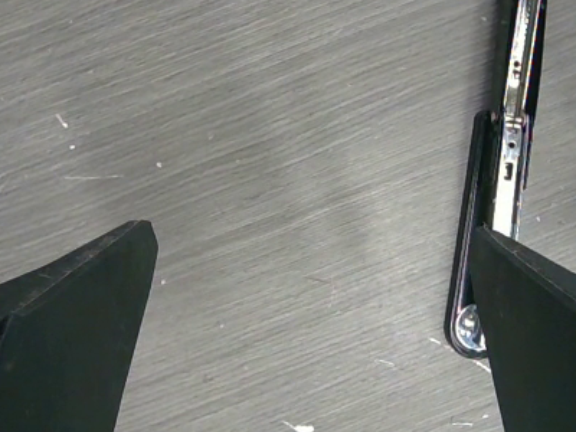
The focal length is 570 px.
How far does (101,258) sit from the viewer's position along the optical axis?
0.384 ft

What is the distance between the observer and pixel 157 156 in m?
0.36

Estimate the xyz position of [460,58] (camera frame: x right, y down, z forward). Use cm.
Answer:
(10.9, -10.0, 34.6)

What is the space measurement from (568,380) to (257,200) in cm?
27.4

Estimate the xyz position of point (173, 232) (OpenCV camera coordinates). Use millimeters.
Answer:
(-71, 10, 359)

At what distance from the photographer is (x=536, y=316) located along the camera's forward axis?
0.10 m

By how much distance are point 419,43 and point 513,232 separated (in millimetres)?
130

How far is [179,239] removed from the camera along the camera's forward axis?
359 millimetres

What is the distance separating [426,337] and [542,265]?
25.7 cm

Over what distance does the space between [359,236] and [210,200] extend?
9.5cm

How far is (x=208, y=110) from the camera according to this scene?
35.4 centimetres

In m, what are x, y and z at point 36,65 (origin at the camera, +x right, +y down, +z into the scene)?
(-0.159, -0.095, 0.357)

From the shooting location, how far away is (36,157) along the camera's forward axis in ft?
1.18

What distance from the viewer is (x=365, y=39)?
0.35 meters

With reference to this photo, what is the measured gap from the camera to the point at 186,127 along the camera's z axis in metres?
0.35

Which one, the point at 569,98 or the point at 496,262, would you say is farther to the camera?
the point at 569,98

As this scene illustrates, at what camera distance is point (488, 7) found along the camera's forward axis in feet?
1.13

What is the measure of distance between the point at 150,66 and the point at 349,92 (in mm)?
126

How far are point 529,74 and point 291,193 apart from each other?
16.0 centimetres

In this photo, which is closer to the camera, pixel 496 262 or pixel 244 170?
pixel 496 262

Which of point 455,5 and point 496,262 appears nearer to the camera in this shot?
point 496,262
